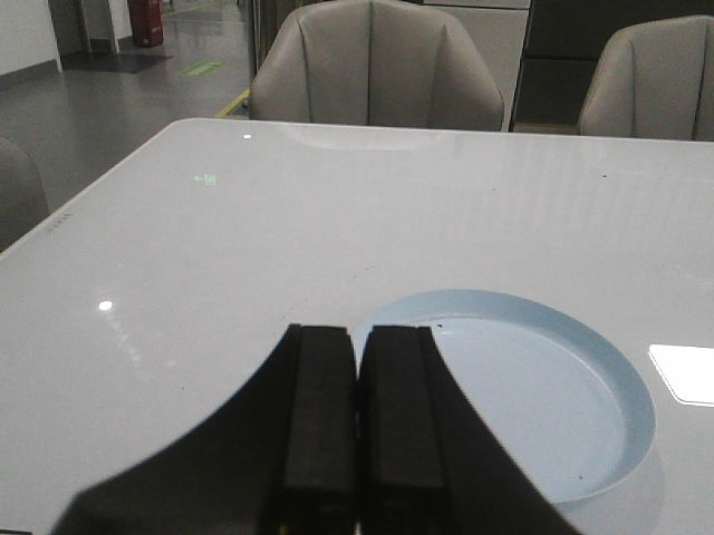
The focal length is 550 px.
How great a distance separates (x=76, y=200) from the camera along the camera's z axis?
602mm

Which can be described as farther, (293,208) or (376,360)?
(293,208)

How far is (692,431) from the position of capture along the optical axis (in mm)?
326

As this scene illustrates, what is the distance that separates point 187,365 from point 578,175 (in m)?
0.554

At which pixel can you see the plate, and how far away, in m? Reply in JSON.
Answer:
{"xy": [536, 391], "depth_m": 0.353}

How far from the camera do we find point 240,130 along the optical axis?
85.0 centimetres

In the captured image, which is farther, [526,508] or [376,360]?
[376,360]

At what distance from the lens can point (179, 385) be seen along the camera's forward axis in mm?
350

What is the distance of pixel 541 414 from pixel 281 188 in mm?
406

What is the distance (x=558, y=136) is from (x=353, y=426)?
871mm

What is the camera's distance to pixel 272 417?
0.271ft

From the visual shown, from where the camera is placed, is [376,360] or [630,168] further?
[630,168]

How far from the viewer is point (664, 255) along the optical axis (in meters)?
0.522

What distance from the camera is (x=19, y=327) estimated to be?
398 millimetres

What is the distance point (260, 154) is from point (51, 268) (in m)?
0.339

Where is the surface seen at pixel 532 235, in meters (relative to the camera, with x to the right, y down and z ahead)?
(0.176, -0.007, 0.554)

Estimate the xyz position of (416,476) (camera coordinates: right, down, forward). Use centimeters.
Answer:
(0.8, 3.1, 7.3)

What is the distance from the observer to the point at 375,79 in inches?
44.68
